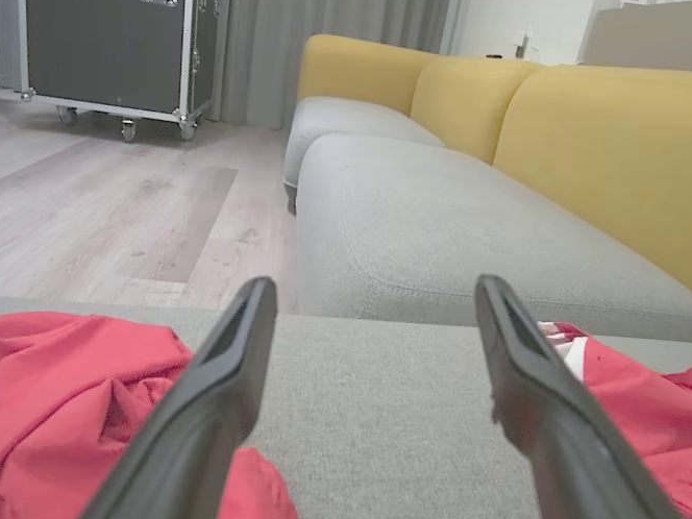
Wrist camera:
Question: Point (408, 42): less than 7 ft from camera? Write 1 for yes and 0 for no.
Answer: 0

Question: Depth of point (140, 169) from the viewer in feet? Roughly is fine. Digits only.
Answer: 7

Question: Need to know the nearer one: point (141, 133) or point (36, 455).
Answer: point (36, 455)

Question: In this picture, how far from the camera is point (192, 157) in feet? Roughly is fine. Digits only.
Answer: 8

Question: How far does point (263, 246) lie from the point of view of this shot in feet? Roughly is fine. Digits only.
Answer: 5

